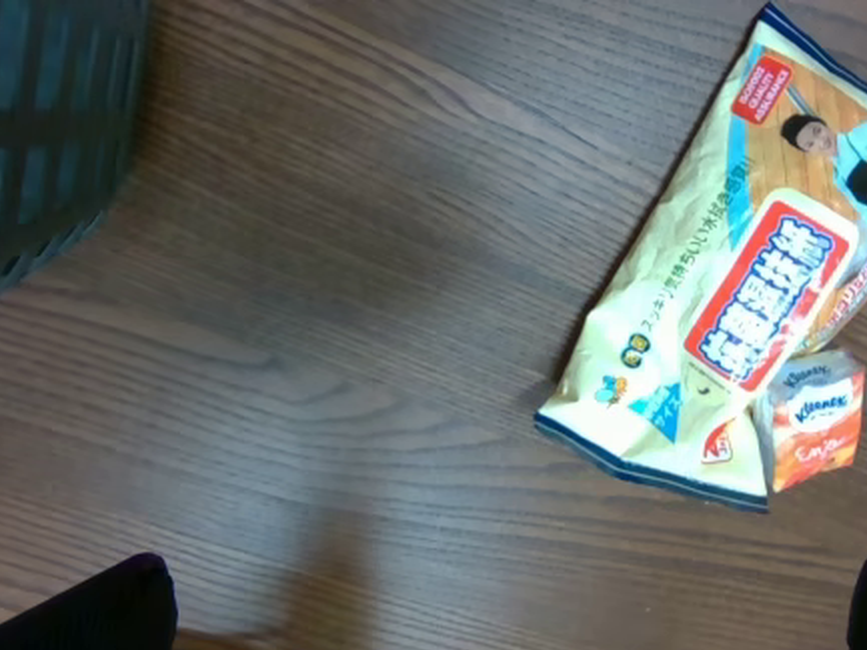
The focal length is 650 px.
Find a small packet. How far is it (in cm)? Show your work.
Position in the image: (809, 403)
Edge pixels: (802, 359), (825, 470)
Span in pixels = sqrt((825 - 802)^2 + (470 - 359)^2) = 113 px
Actual span: about 6.2 cm
Distance = focal length * actual span / span in pixels = 650 * 6.2 / 113 = 35.7 cm
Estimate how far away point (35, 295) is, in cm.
31.3
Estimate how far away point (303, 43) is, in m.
0.29
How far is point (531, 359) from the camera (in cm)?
35.1
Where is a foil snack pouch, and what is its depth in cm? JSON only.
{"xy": [813, 191], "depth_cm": 32.2}
